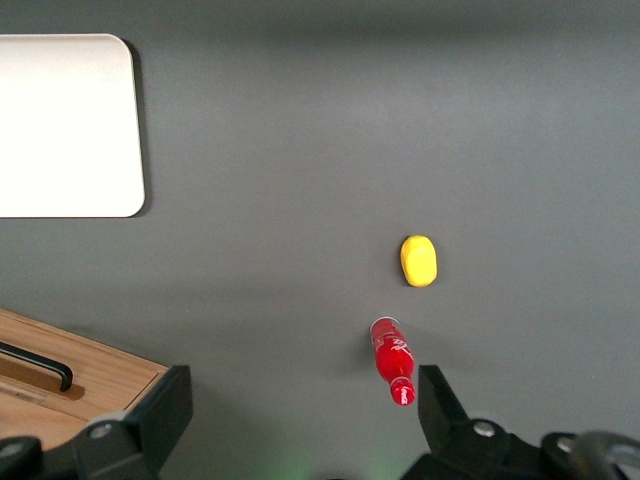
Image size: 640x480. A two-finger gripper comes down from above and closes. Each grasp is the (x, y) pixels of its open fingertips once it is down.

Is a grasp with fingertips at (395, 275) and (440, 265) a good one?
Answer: Yes

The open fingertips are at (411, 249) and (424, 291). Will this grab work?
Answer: No

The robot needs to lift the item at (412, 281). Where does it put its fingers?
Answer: [[393, 262], [438, 254]]

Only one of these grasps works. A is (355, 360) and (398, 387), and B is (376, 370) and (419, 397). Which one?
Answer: B

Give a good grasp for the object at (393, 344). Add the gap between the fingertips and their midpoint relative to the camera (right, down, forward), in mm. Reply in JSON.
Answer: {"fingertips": [[381, 381], [413, 377]], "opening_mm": 40, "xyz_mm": [91, 174, 478]}

